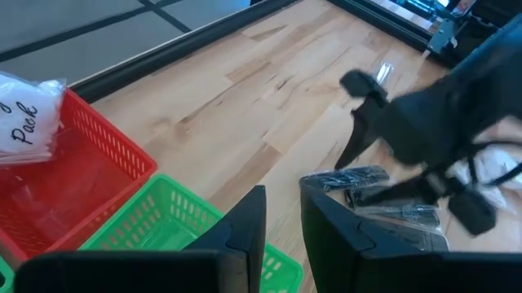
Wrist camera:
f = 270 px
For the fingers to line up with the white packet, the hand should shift 21.5 cm left.
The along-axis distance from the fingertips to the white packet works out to 12.8 cm.
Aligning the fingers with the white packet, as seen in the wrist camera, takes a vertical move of 0.6 cm up.
